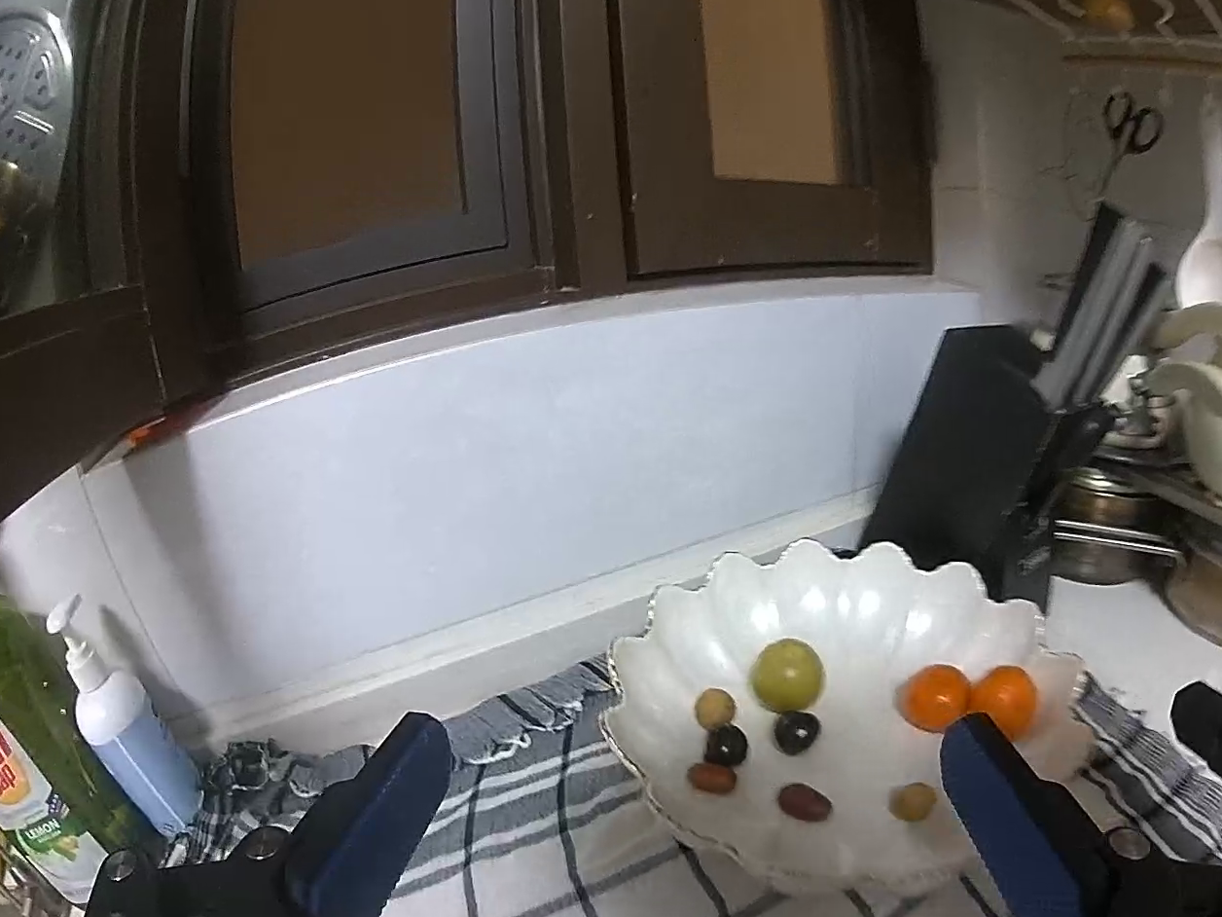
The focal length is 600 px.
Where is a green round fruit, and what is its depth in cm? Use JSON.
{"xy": [786, 674], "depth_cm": 36.5}
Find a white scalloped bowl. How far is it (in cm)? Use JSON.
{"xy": [878, 621], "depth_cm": 42.4}
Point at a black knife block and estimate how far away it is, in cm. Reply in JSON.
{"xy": [970, 485], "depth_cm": 39.2}
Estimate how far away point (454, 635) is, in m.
0.397
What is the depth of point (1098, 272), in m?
0.252
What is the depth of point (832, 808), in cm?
30.5
